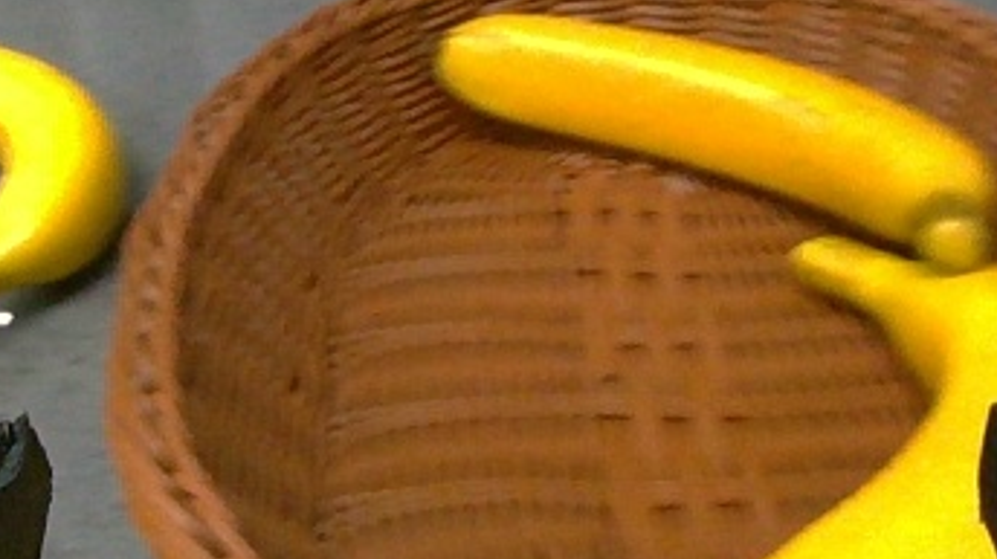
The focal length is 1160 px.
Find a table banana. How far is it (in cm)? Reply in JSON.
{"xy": [798, 131], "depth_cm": 34.4}
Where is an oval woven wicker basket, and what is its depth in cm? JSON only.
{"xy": [470, 386], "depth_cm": 30.9}
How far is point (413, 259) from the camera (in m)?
0.356
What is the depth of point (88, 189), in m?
0.369
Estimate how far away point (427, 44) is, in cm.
40.1
